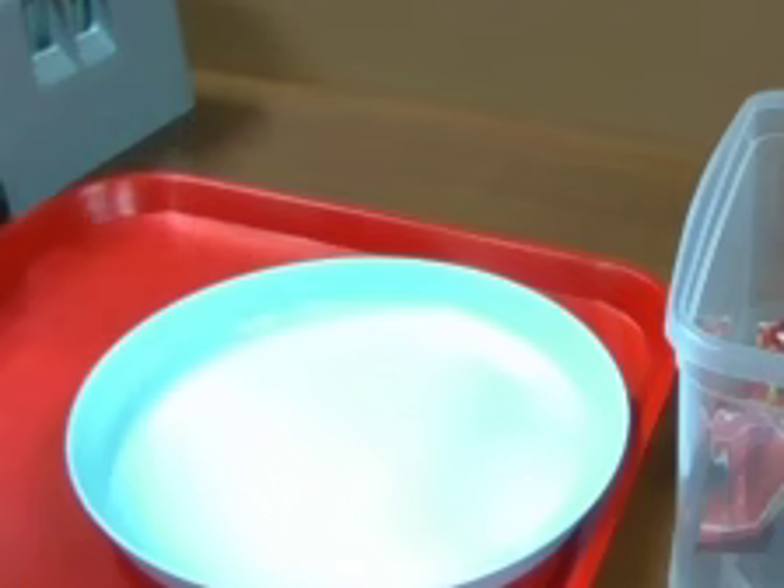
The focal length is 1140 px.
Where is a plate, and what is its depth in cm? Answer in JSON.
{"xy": [348, 428], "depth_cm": 39.6}
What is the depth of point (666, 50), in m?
0.619
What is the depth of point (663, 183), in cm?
58.8
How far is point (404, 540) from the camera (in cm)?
34.7
